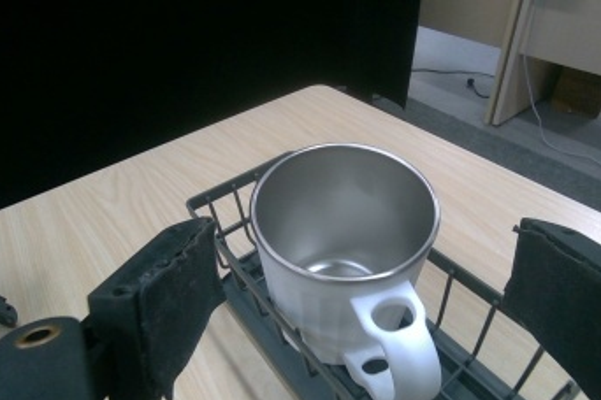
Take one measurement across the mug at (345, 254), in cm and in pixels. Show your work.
Actual span ~ 12.2 cm
Edges: (344, 144), (347, 369)
Apparent span = sqrt((347 - 344)**2 + (369 - 144)**2) = 225 px
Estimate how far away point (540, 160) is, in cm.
149.2
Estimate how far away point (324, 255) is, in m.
0.254
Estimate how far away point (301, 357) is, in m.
0.262
